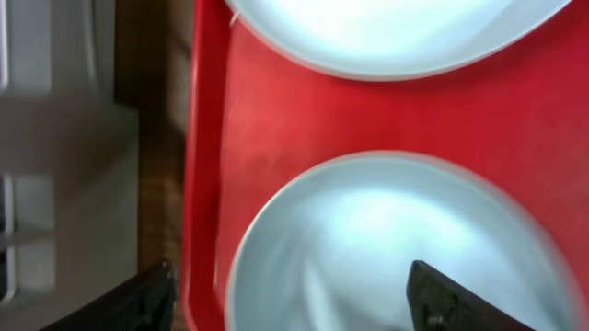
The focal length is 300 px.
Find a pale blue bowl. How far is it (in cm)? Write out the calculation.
Location: (386, 240)
Endpoints: (242, 241), (548, 241)
Apparent span = 548 - 242 = 306 px
Actual span ~ 14.9 cm
Distance from the camera = focal length * actual span / apparent span = 300 * 14.9 / 306 = 14.6 cm
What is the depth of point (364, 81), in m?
0.155
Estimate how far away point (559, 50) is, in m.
0.135
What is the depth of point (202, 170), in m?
0.165
